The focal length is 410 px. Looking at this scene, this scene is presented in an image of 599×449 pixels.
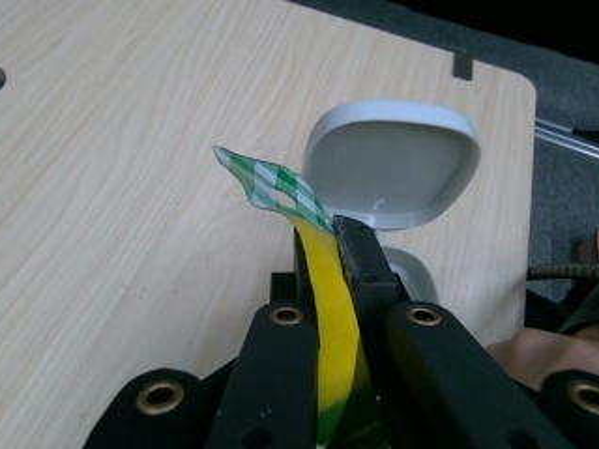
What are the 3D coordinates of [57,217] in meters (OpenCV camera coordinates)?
(-0.189, -0.005, 0.312)

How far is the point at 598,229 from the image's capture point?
1.072 m

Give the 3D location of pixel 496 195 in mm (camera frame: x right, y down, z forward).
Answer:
(179, -26, 370)

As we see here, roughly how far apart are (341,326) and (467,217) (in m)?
0.310

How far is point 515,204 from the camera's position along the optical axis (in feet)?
1.205

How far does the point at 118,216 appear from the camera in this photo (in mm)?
319

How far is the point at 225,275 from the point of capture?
30.5 cm

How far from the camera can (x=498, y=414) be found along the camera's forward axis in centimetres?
5.0

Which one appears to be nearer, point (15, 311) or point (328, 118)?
point (328, 118)

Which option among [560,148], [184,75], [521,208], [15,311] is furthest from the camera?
[560,148]

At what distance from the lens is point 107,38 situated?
413 millimetres

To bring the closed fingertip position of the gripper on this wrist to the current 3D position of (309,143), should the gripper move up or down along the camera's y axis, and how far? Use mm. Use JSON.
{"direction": "up", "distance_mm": 42}

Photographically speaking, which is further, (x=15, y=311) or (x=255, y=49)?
(x=255, y=49)

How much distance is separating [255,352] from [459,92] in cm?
43.7

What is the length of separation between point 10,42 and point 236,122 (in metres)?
0.247

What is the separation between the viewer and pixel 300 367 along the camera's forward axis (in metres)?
0.060

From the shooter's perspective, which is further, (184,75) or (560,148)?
(560,148)

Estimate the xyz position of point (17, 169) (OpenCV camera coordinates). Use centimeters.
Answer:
(-23.2, -4.5, 33.0)

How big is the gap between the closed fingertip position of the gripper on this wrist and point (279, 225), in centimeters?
21.9

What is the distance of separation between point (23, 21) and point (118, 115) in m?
0.170

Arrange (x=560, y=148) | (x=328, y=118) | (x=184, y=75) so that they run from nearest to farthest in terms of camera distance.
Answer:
(x=328, y=118) < (x=184, y=75) < (x=560, y=148)

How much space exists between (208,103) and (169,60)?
0.071 meters

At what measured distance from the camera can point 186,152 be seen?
355mm

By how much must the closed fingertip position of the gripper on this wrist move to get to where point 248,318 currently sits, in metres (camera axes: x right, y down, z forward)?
(-0.045, 0.060, 0.177)

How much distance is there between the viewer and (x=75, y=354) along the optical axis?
26.7 centimetres

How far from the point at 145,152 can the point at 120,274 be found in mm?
113

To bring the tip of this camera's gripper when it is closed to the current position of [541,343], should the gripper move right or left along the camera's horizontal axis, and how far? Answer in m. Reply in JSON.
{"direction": "right", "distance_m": 0.098}
